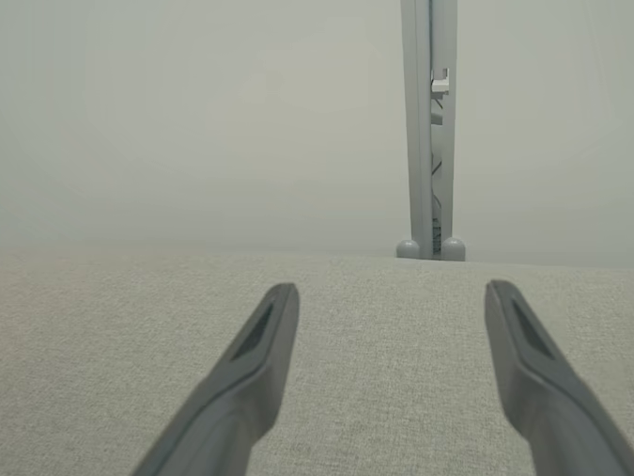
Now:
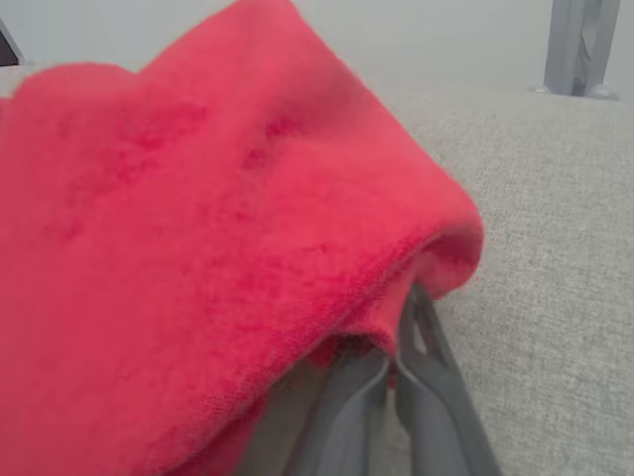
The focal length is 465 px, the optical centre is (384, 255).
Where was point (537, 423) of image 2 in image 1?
[391, 444]
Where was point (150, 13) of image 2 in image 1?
[86, 191]
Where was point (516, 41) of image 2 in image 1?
[388, 209]
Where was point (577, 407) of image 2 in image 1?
[410, 434]
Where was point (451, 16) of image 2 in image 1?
[339, 193]
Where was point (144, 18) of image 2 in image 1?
[79, 195]
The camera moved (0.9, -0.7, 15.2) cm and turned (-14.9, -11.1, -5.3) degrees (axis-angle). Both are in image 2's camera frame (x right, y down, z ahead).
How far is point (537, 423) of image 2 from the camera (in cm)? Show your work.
In image 1: (391, 444)
Lens distortion: small
Corrected for the turn = (391, 444) rotated by (14.9, 11.1, 5.3) degrees = (468, 320)
Shift in y = 320 - 423 = -103 px
Pixels from centre = 320 - 255 = 65 px
Depth = (focal length * move down - pixels from centre * move ahead) / shift = (465 * (-0.7) - 65 * 15.2) / (-103) = (-325.5 - 988) / (-103) = -1313.5 / (-103) = 12.8 cm
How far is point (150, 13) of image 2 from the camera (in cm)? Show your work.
In image 1: (86, 191)
Lens distortion: small
Corrected for the turn = (86, 191) rotated by (14.9, 11.1, 5.3) degrees = (196, 50)
Shift in x = 196 - 150 = 46 px
Pixels from centre = 196 - 384 = -188 px
Depth = (focal length * move right - pixels from centre * move ahead) / shift = (465 * 0.9 - (-188) * 15.2) / 46 = (418.5 - (-2857.6)) / 46 = 3276.1 / 46 = 71.2 cm
